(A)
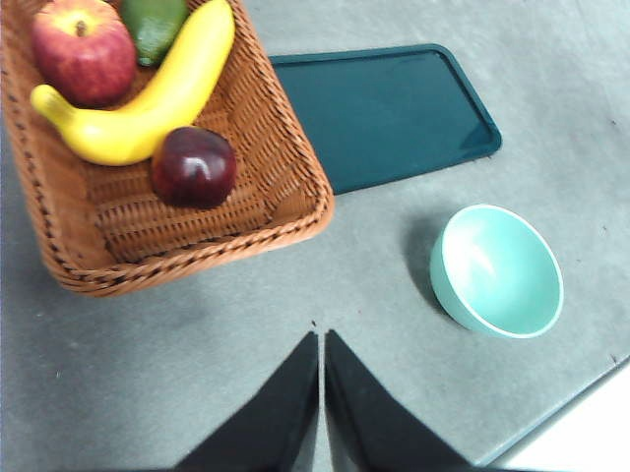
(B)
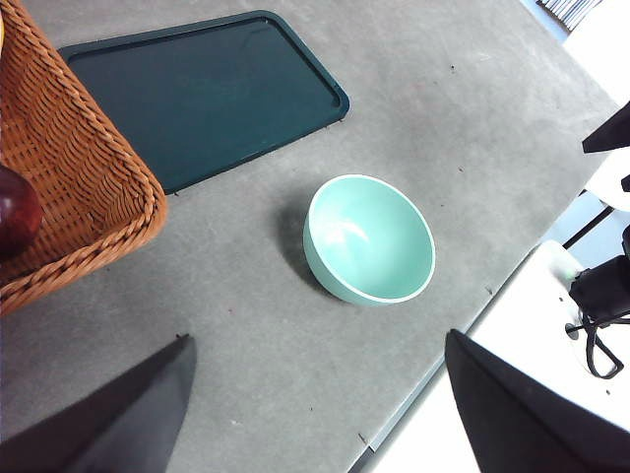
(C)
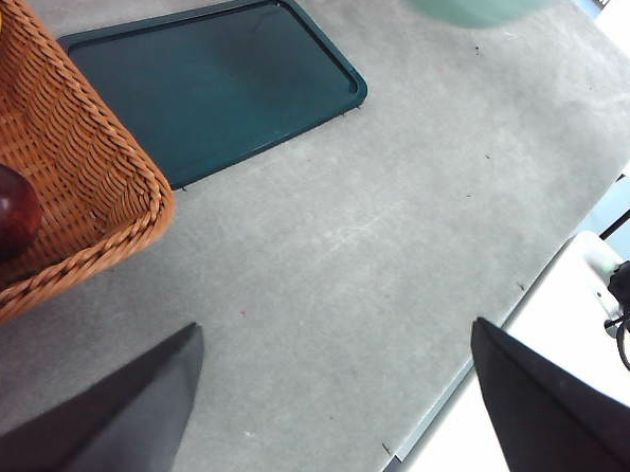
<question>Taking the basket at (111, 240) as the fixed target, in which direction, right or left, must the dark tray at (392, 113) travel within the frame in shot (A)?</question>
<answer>left</answer>
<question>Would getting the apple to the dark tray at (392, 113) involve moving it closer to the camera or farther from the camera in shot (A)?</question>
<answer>farther</answer>
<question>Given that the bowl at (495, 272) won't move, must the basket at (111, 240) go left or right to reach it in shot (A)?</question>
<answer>right</answer>
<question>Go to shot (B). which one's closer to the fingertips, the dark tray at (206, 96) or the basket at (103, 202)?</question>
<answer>the basket</answer>
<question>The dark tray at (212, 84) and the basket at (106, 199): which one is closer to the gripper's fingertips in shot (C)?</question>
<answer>the basket</answer>
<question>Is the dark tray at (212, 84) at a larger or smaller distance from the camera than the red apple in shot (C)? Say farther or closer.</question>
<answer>farther</answer>
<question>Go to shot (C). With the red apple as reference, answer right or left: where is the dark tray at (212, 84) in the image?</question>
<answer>right</answer>
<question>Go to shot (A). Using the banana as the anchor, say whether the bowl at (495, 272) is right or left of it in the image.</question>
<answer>right</answer>
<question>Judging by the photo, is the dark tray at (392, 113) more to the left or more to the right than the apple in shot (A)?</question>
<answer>right</answer>
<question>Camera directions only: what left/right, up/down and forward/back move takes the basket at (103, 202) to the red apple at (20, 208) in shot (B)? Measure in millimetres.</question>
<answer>left: 23 mm / down: 8 mm / back: 54 mm</answer>
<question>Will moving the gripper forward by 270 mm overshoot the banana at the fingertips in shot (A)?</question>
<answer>yes</answer>
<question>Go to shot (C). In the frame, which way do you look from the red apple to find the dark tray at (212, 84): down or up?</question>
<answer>up</answer>
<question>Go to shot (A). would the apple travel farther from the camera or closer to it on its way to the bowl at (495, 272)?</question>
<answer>farther</answer>
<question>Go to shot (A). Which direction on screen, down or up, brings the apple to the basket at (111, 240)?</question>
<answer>down</answer>
